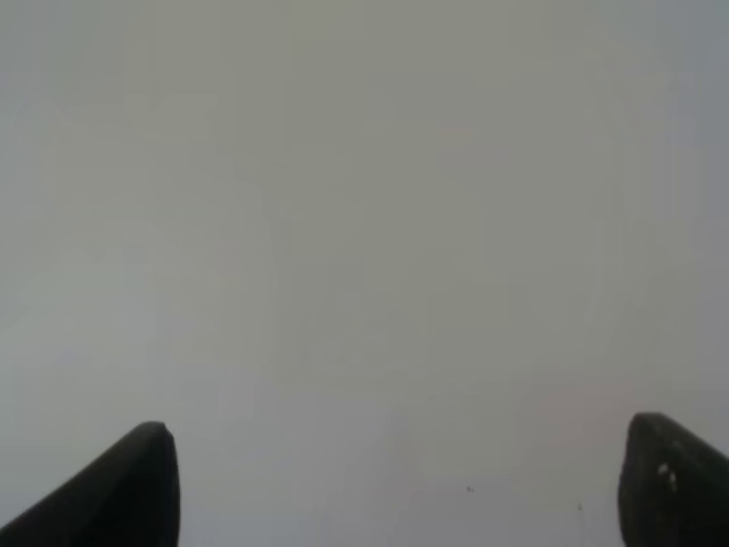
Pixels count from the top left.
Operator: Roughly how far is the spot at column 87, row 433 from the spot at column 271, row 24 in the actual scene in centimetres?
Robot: 21.9
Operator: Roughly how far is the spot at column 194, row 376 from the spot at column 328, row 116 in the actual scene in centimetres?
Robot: 14.3
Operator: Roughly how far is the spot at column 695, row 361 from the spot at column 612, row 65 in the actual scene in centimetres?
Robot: 15.1
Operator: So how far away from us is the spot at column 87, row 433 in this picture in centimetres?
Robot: 32.0
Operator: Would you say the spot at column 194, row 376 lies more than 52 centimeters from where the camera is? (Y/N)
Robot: N
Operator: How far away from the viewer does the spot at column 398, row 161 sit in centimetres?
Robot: 34.5
